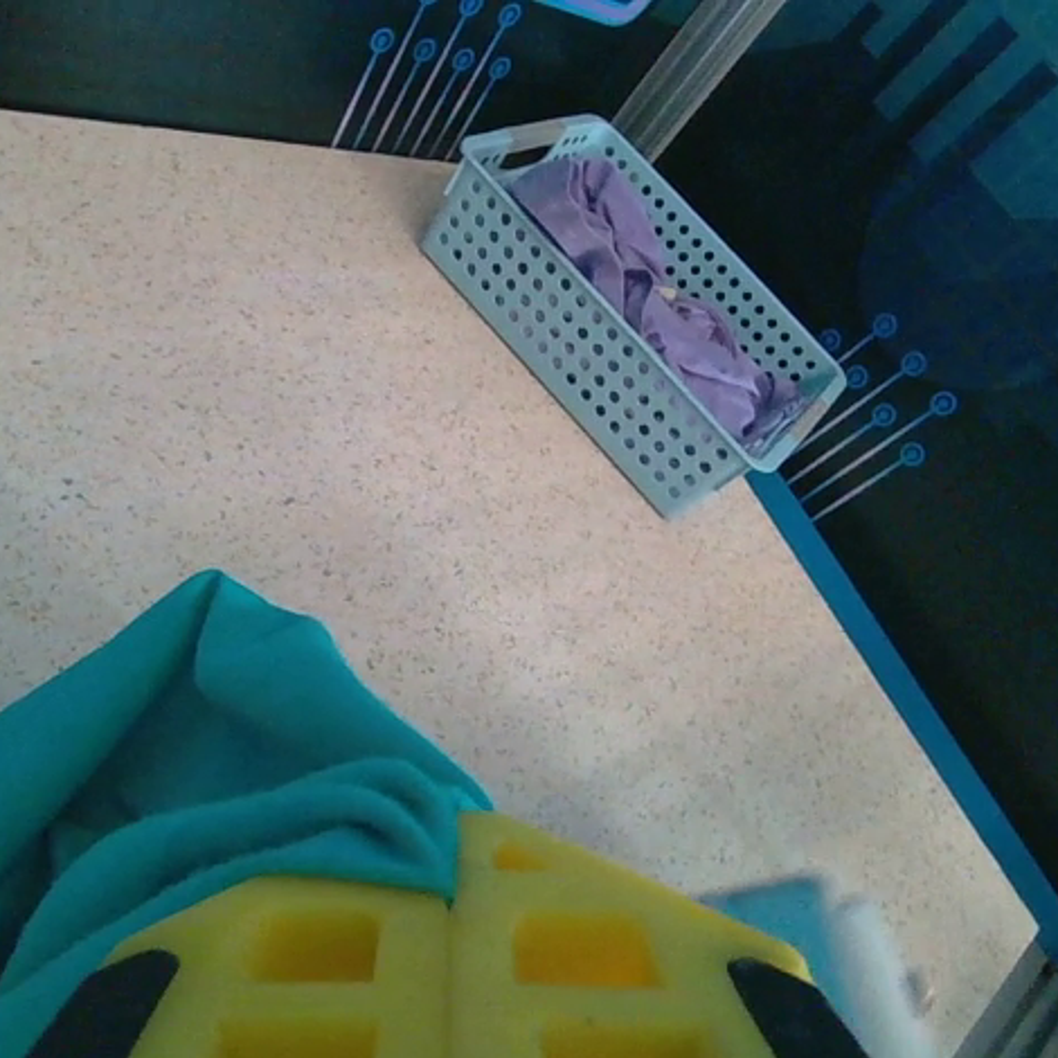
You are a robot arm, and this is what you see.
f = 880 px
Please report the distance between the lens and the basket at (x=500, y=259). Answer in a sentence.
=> The camera is separated from the basket at (x=500, y=259) by 23.2 inches.
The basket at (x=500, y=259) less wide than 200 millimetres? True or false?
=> False.
